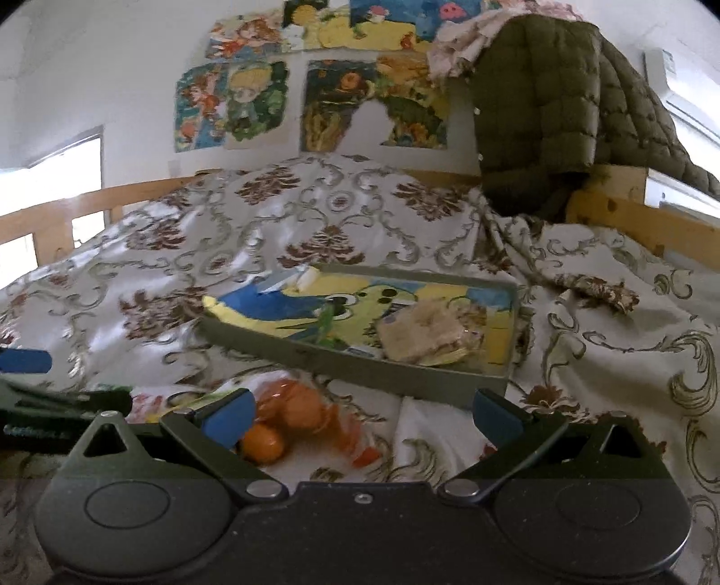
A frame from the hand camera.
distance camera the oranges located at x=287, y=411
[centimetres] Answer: 23.4 centimetres
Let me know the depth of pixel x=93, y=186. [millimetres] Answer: 1183 millimetres
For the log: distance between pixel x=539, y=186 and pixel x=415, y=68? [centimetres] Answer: 68.9 centimetres
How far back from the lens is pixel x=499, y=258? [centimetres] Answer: 57.5 centimetres
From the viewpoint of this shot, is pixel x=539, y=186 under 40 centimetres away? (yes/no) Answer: No
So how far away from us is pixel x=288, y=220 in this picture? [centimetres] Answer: 67.8 centimetres
